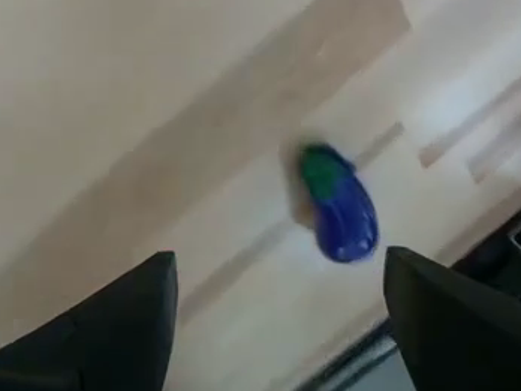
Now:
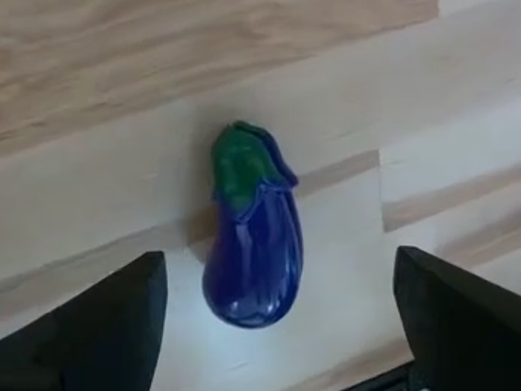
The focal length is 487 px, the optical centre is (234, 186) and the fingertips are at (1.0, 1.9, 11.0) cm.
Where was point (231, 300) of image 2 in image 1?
[338, 248]
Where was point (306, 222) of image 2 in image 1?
[369, 185]
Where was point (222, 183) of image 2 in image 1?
[311, 187]
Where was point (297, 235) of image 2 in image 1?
[365, 196]
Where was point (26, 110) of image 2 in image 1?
[187, 188]
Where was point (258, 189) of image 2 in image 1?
[334, 185]
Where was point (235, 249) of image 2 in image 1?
[332, 219]
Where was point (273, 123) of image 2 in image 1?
[329, 135]
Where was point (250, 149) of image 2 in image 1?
[322, 163]
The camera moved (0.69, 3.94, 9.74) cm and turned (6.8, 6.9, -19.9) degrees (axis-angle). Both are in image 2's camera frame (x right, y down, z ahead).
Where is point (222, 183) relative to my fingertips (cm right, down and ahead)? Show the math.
In image 1: (311, 187)
Lens distortion: small
Corrected for the turn = (311, 187) rotated by (-6.8, -6.9, 19.9) degrees = (238, 260)
Shift in y = 260 - 183 = 77 px
Pixels from centre = 260 - 186 = 74 px
Depth = (focal length × move down - pixels from centre × move ahead) / shift = (487 × 3.94 - 74 × 9.74) / 77 = (1918.78 - 720.76) / 77 = 1198.02 / 77 = 15.6 cm
Right of the camera = (x - centre x) × depth / focal length = (222 - 234) × 15.6 / 487 = -0.4 cm
Down from the camera = (y - centre y) × depth / focal length = (183 - 186) × 15.6 / 487 = -0.1 cm
From the fingertips = (right, down, depth) - fingertips = (-0.4, -0.1, 15.6) - (1.0, 1.9, 11.0) = (-1.4, -2.0, 4.6) cm
Would the fingertips close on that exact spot? no
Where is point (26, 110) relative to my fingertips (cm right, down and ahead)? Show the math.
In image 1: (187, 188)
Lens distortion: small
Corrected for the turn = (187, 188) rotated by (-6.8, -6.9, 19.9) degrees = (120, 219)
Shift in y = 219 - 110 = 109 px
Pixels from centre = 219 - 186 = 33 px
Depth = (focal length × move down - pixels from centre × move ahead) / shift = (487 × 3.94 - 33 × 9.74) / 109 = (1918.78 - 321.42) / 109 = 1597.36 / 109 = 14.7 cm
Right of the camera = (x - centre x) × depth / focal length = (26 - 234) × 14.7 / 487 = -6.3 cm
Down from the camera = (y - centre y) × depth / focal length = (110 - 186) × 14.7 / 487 = -2.3 cm
From the fingertips = (right, down, depth) - fingertips = (-6.3, -2.3, 14.7) - (1.0, 1.9, 11.0) = (-7.3, -4.2, 3.7) cm
Would the fingertips close on that exact spot? no
